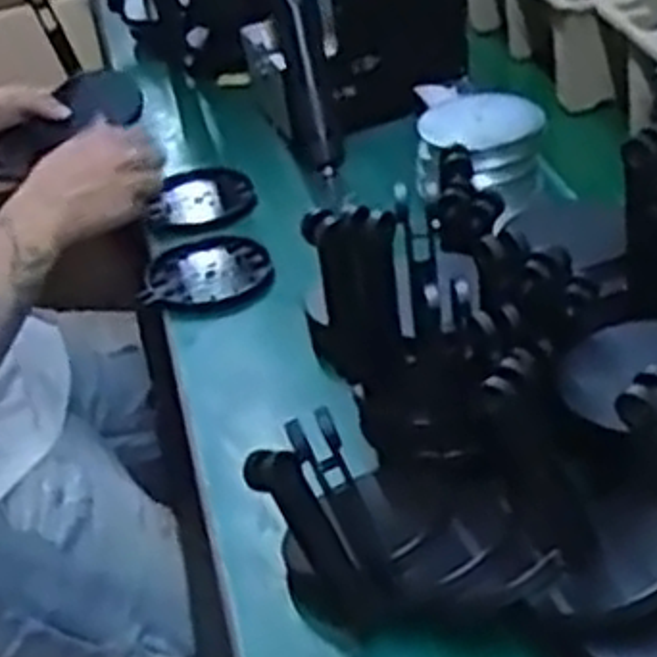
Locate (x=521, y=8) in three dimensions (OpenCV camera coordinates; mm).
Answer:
(198, -327, 1277)

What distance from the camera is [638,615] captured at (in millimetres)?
569

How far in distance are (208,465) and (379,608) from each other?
212 millimetres

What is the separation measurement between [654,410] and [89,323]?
861 millimetres

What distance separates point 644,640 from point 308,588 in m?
0.188

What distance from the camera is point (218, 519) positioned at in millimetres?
764

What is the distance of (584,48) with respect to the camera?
1142 mm

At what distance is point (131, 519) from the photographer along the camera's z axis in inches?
41.42

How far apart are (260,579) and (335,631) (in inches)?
2.56

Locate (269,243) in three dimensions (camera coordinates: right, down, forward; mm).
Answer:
(-48, -69, 992)

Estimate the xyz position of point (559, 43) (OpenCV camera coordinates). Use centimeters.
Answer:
(21.3, -26.2, 114.4)

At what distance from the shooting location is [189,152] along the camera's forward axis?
130.7cm

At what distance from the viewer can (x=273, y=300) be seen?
926 mm

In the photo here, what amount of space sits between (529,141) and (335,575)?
0.452m

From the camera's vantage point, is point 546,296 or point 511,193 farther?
point 511,193

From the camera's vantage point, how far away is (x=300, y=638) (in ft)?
2.183

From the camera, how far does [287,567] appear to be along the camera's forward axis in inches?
27.04

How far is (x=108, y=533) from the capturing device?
3.420 ft

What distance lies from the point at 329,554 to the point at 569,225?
34.3 cm
